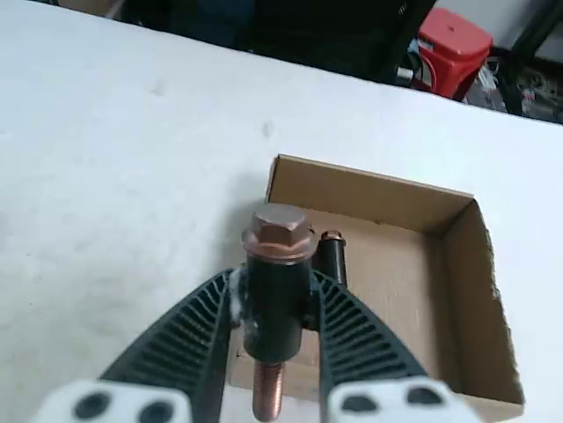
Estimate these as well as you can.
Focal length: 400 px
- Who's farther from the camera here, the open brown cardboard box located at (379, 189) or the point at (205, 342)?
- Looks like the open brown cardboard box located at (379, 189).
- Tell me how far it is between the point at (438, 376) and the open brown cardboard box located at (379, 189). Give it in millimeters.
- About 136 millimeters apart.
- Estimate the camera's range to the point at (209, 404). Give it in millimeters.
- Depth: 88 millimeters.
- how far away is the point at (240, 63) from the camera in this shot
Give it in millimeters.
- Roughly 448 millimeters from the viewpoint.
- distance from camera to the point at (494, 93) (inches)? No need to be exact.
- The depth is 81 inches.
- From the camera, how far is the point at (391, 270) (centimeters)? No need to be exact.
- Maybe 31 centimeters.
